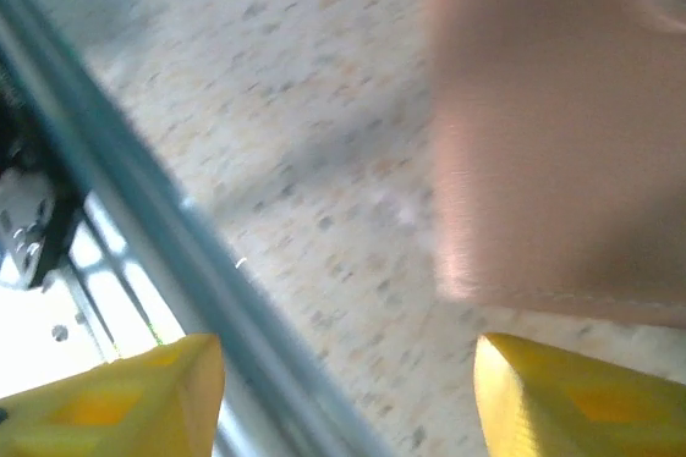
| the holder at x=559, y=103 fingertip range | 6.5 cm. |
| the metal rail at x=192, y=237 sideways correction | Left 5.6 cm. |
